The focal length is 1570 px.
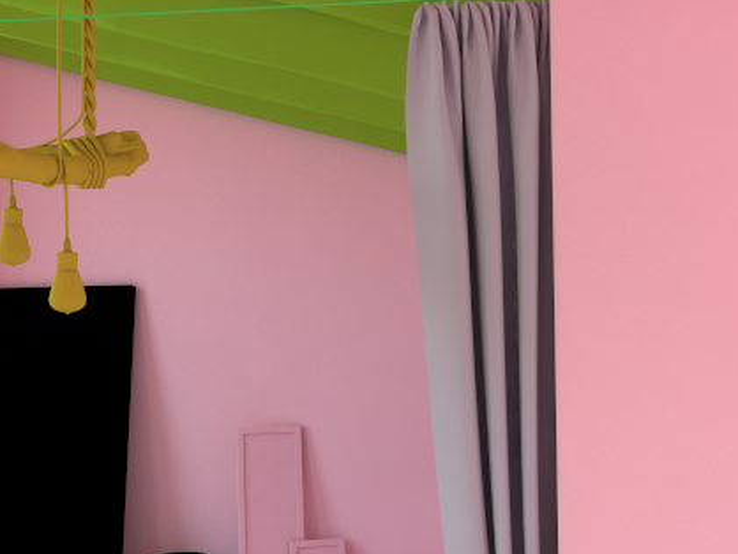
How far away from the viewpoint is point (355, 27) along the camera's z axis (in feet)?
21.1

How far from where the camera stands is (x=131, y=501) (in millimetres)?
10418

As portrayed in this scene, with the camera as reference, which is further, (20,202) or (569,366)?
(20,202)

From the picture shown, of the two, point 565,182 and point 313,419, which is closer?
point 565,182

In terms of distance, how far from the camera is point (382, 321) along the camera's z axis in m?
10.1

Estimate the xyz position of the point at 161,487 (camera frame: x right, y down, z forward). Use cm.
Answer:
(-134, 138, 1039)

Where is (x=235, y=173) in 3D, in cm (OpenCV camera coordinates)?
(-86, -67, 1034)

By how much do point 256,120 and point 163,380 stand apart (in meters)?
1.80

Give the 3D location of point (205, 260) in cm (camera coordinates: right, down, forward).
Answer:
(-105, -11, 1037)

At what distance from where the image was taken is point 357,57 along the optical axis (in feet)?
21.1

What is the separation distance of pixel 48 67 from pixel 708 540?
25.0 ft

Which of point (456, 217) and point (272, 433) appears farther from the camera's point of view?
point (272, 433)

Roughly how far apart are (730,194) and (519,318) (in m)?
0.62

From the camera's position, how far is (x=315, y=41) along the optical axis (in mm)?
6464

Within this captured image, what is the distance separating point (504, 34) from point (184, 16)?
2.76 meters

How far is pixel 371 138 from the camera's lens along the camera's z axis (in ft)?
32.9

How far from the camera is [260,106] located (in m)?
10.2

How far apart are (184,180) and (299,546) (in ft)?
8.15

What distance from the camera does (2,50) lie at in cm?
1052

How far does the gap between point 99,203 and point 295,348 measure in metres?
1.61

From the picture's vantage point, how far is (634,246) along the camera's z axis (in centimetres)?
390
